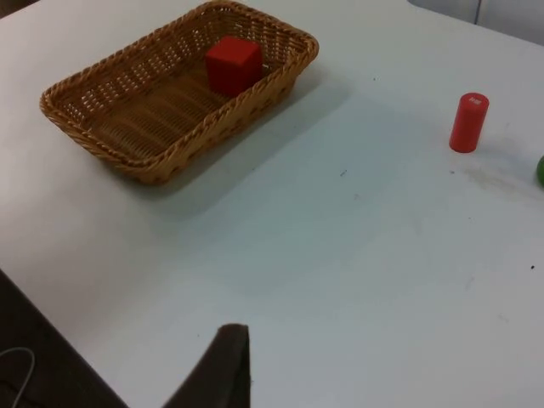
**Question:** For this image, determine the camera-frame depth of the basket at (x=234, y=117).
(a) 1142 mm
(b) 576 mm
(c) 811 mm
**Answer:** b

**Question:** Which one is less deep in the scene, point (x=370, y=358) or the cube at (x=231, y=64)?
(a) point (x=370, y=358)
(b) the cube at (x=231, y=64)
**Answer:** a

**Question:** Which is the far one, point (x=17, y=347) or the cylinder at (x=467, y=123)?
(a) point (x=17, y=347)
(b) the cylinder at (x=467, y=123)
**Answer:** a

